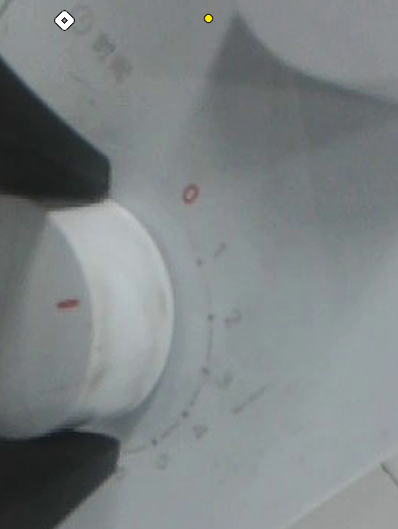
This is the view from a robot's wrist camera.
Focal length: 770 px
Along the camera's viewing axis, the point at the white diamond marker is 125 mm out.
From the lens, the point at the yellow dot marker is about 110 mm away.
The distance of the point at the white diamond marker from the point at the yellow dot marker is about 27 mm.
